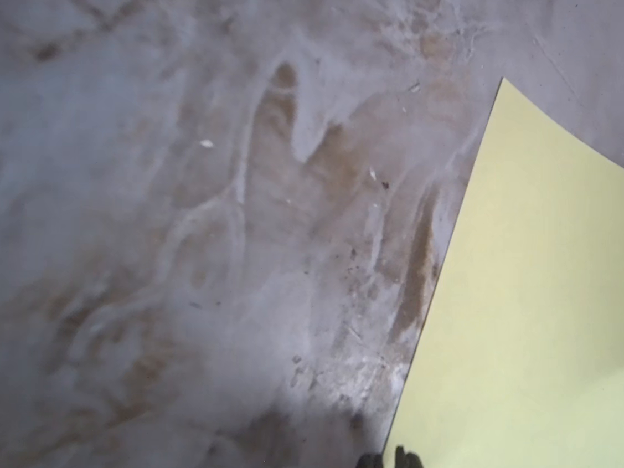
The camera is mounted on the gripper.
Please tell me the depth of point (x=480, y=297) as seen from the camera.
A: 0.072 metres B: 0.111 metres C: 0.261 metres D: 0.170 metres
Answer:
B
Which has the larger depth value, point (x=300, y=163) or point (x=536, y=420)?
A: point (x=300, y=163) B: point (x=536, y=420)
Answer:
B
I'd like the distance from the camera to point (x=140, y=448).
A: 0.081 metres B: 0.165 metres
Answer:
A
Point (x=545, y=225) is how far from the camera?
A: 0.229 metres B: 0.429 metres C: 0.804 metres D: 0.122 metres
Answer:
D
